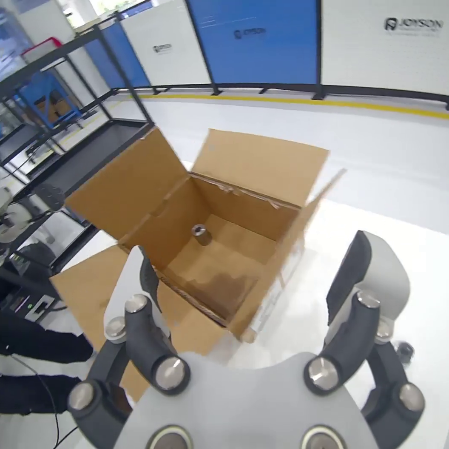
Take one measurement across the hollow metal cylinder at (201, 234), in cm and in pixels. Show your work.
True span ≈ 6.1 cm
Edges: (194, 225), (209, 243)
Apparent span = √((209 − 194)² + (243 − 225)²) = 23 px
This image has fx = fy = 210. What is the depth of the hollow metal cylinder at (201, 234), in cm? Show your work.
Distance from the camera = focal length × true span ÷ apparent span = 210 × 6.1 ÷ 23 = 55.7 cm
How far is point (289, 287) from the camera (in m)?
0.46
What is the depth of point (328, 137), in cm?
174.8
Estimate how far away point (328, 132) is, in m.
1.79
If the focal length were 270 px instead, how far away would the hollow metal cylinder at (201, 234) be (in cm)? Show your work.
Distance from the camera = focal length × true span ÷ apparent span = 270 × 6.1 ÷ 23 = 71.6 cm
